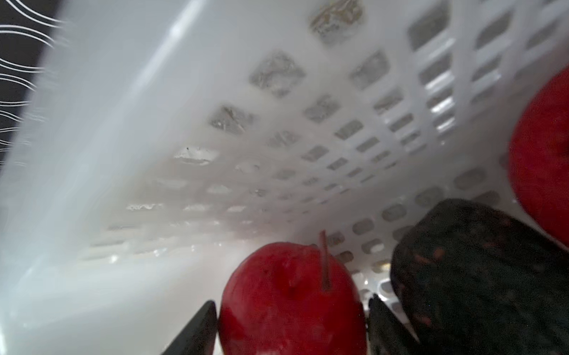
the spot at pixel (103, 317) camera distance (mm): 88
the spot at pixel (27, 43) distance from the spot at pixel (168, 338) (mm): 316
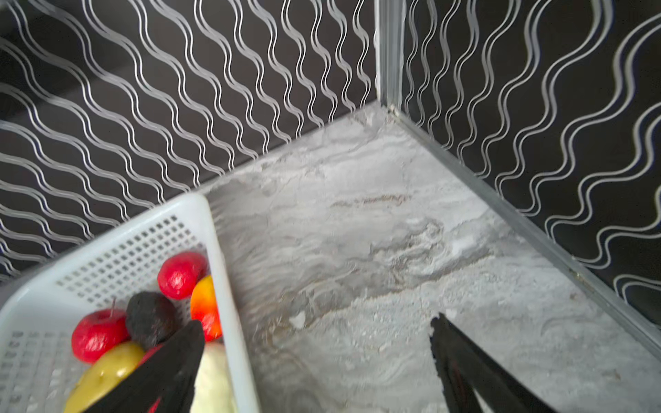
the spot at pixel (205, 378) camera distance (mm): 231
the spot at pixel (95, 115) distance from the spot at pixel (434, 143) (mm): 604
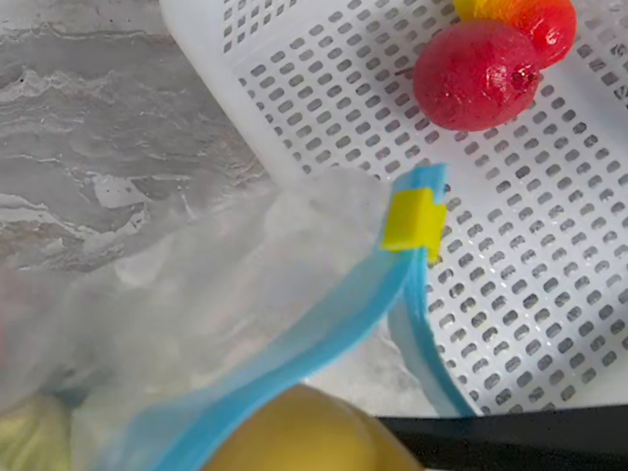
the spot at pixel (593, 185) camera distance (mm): 452
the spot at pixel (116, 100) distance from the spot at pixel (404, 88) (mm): 186
